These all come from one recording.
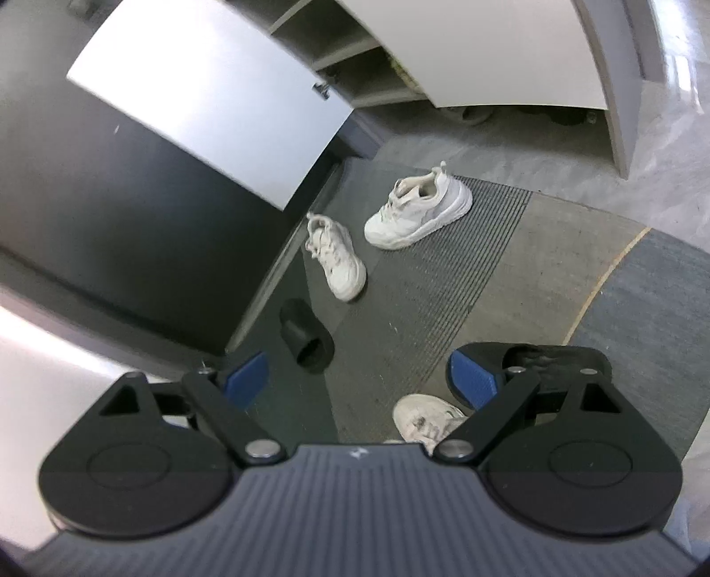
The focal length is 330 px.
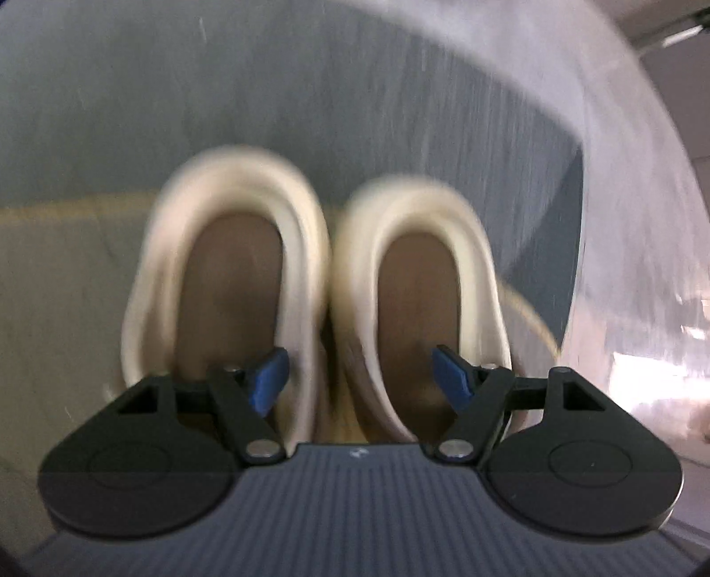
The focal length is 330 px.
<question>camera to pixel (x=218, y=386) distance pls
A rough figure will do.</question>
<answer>8 cm</answer>
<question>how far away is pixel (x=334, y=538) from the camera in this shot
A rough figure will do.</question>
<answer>4 cm</answer>
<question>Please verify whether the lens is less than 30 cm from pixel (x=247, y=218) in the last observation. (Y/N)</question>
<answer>Y</answer>
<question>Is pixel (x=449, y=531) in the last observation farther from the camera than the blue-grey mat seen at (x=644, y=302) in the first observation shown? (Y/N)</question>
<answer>N</answer>
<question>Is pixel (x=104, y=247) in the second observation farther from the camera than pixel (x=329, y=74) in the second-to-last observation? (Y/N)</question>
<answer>N</answer>
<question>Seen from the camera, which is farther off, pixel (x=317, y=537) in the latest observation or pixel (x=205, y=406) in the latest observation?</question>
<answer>pixel (x=205, y=406) in the latest observation</answer>
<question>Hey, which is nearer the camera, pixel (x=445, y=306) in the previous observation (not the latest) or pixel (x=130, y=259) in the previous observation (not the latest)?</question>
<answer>pixel (x=445, y=306) in the previous observation (not the latest)</answer>
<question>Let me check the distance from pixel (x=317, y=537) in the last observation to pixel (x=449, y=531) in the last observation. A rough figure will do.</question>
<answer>2 cm</answer>
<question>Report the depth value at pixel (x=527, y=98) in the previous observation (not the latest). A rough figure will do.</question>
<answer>45 cm</answer>
